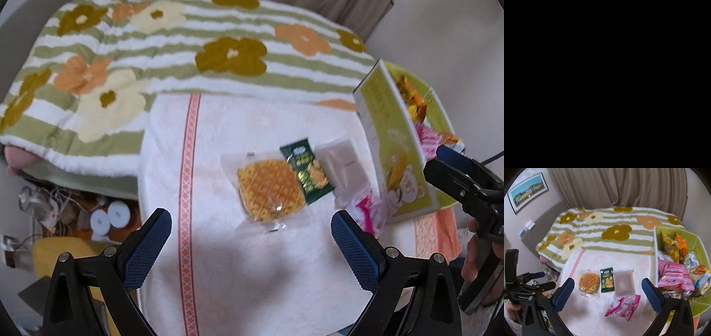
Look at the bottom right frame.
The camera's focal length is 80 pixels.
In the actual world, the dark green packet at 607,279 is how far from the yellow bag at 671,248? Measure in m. 0.258 meters.
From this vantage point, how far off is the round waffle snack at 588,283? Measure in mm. 267 millimeters.
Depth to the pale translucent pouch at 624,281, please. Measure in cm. 24.8 centimeters.
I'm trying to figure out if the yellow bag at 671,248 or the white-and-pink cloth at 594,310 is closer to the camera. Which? The yellow bag.
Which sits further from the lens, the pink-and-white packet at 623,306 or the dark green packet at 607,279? The dark green packet.
